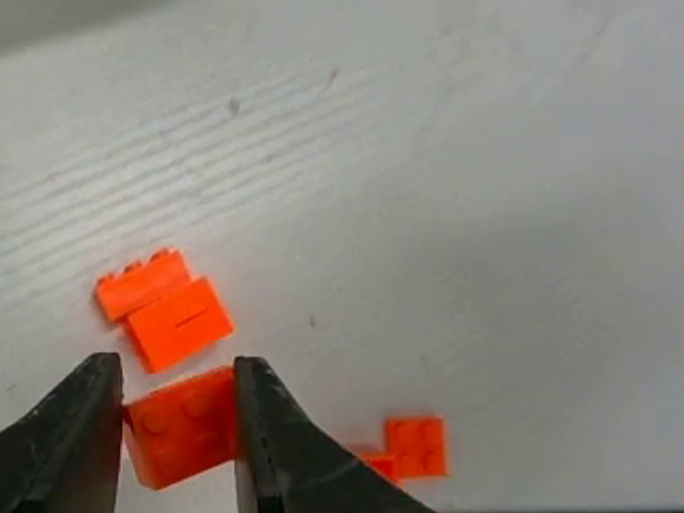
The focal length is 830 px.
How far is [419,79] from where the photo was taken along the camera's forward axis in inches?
10.05

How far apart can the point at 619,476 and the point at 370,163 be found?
0.384 ft

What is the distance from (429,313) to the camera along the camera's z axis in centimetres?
24.1

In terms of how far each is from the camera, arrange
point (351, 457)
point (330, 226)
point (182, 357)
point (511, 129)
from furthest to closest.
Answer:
point (511, 129), point (330, 226), point (182, 357), point (351, 457)

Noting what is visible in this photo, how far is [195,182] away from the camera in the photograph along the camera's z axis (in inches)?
8.81

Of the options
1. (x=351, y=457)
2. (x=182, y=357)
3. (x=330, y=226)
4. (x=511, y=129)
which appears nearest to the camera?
(x=351, y=457)

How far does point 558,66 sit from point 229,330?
140mm

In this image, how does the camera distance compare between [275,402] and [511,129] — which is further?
[511,129]

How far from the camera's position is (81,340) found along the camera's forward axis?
8.05 inches

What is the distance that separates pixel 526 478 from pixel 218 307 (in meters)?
0.10

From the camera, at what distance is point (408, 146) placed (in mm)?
249

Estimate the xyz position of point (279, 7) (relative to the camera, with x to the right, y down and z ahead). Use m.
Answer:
(-0.019, -0.073, 0.244)

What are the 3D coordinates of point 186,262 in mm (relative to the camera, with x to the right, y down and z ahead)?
(-42, 2, 218)

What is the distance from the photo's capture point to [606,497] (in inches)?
9.82

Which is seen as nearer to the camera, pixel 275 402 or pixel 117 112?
pixel 275 402

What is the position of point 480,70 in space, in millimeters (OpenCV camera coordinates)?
(41, -57, 264)

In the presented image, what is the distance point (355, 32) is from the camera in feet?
0.82

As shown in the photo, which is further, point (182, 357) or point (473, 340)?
point (473, 340)

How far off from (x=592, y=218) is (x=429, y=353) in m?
0.07

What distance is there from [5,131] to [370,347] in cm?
11.5

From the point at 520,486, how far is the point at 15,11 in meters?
0.19

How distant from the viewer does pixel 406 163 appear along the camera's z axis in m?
0.25

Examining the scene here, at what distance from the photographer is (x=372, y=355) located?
232 mm
